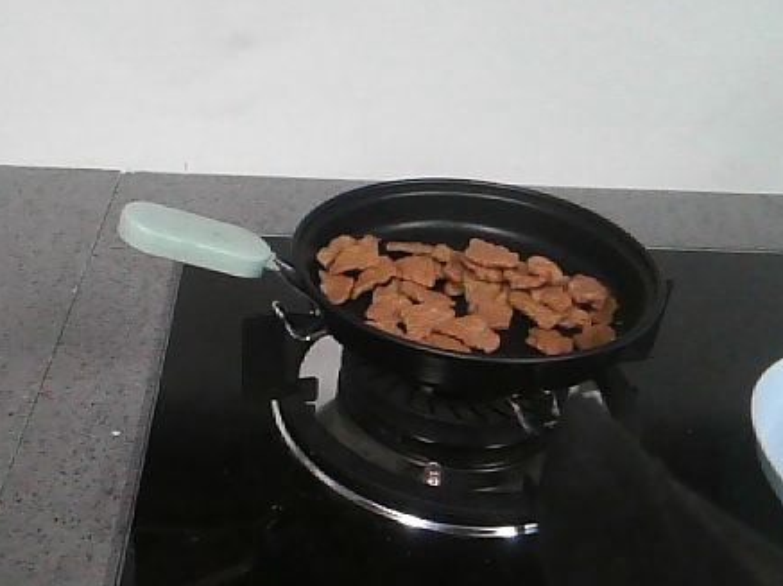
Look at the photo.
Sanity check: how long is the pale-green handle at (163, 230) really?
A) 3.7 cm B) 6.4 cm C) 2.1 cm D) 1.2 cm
B) 6.4 cm

